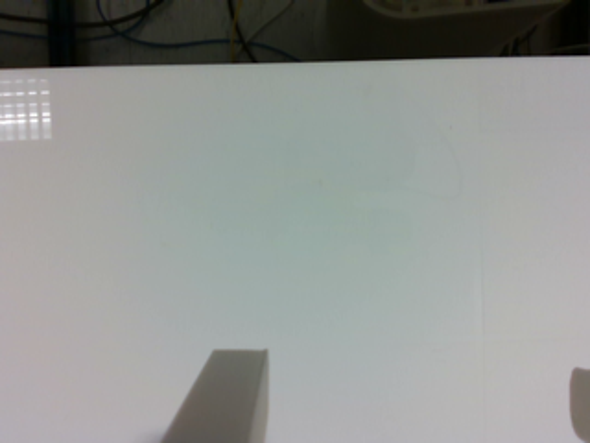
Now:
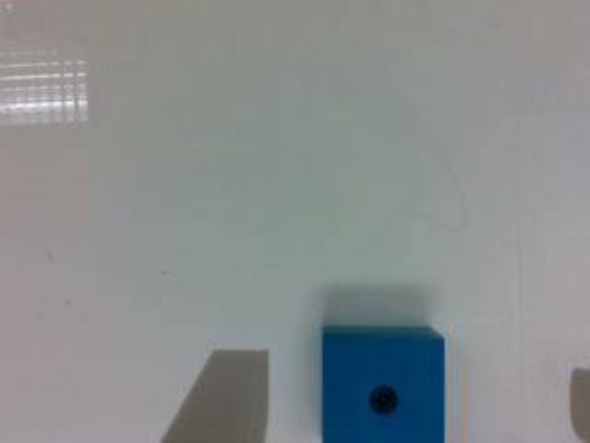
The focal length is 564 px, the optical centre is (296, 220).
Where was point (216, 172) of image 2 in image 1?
[40, 324]
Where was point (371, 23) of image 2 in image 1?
[194, 179]
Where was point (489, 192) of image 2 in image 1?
[312, 345]
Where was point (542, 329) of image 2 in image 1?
out of view
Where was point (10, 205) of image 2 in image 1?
out of view
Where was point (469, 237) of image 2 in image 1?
[292, 388]
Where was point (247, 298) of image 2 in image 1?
out of view
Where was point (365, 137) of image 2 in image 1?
[190, 290]
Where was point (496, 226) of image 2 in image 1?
[319, 378]
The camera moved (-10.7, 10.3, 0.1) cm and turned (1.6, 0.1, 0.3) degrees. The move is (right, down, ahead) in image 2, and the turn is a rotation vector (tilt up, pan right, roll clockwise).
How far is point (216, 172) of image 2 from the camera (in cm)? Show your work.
Match in image 1: (40, 324)
Lens distortion: small
With the camera's turn undone = (40, 324) rotated by (-1.6, -0.1, -0.3) degrees = (38, 342)
Parallax in x = 38 - 216 = -178 px
Pixels from centre = 38 - 296 = -258 px
Depth = (focal length * move right - pixels from centre * move ahead) / parallax = (564 * (-10.7) - (-258) * 0.1) / (-178) = (-6034.8 - (-25.8)) / (-178) = -6009 / (-178) = 33.8 cm
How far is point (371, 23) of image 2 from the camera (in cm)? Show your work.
Match in image 1: (194, 179)
Lens distortion: small
With the camera's turn undone = (194, 179) rotated by (-1.6, -0.1, -0.3) degrees = (193, 195)
Parallax in x = 193 - 371 = -178 px
Pixels from centre = 193 - 296 = -103 px
Depth = (focal length * move right - pixels from centre * move ahead) / parallax = (564 * (-10.7) - (-103) * 0.1) / (-178) = (-6034.8 - (-10.3)) / (-178) = -6024.5 / (-178) = 33.8 cm
